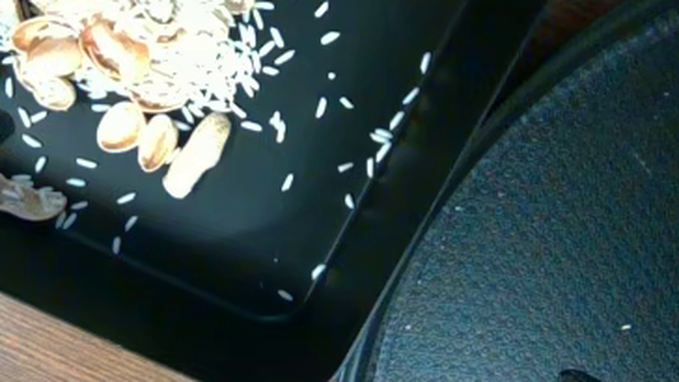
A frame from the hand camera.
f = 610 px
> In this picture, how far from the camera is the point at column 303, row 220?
Approximately 21.3 cm.
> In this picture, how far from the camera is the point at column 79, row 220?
Approximately 20.4 cm.
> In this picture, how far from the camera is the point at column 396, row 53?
Approximately 20.4 cm.
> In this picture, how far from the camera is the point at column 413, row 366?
Approximately 22.9 cm.
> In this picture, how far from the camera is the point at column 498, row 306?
Approximately 22.7 cm.
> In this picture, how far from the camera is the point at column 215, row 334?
Approximately 20.3 cm.
